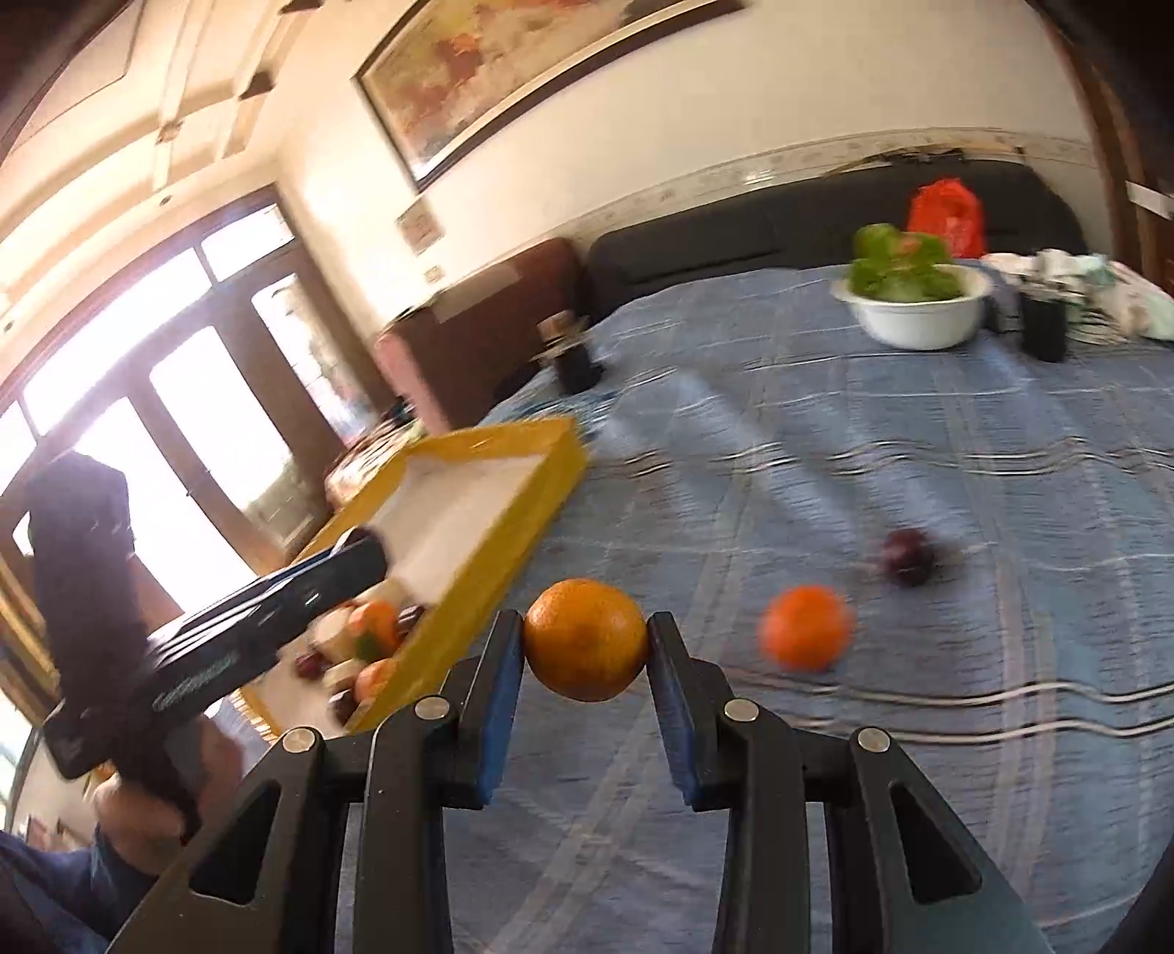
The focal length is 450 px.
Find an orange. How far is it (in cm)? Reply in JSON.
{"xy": [585, 639], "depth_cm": 10.8}
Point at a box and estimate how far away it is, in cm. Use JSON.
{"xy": [513, 507], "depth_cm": 30.4}
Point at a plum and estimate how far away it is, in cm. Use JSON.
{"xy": [910, 556], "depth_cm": 16.2}
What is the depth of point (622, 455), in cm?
37.0
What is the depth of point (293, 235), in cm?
250.1
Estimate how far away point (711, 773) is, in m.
0.068
